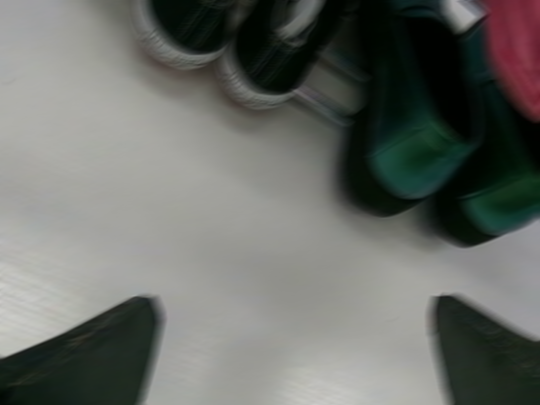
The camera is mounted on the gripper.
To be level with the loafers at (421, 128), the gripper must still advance 0.212m.
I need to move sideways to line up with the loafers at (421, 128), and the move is 0.082m to the right.
